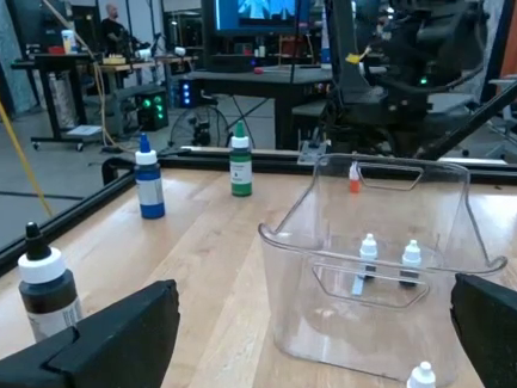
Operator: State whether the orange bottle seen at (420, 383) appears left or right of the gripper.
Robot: right
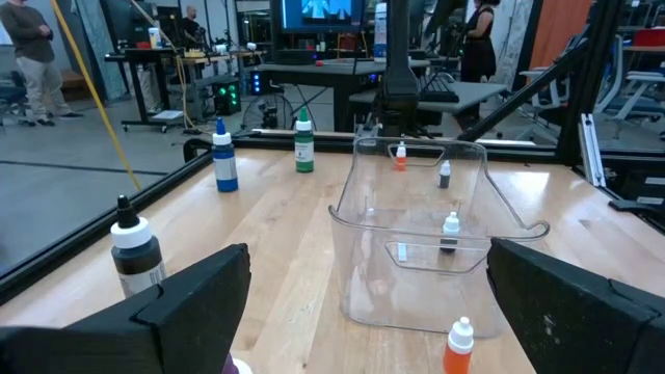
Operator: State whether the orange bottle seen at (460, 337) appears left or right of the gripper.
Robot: right
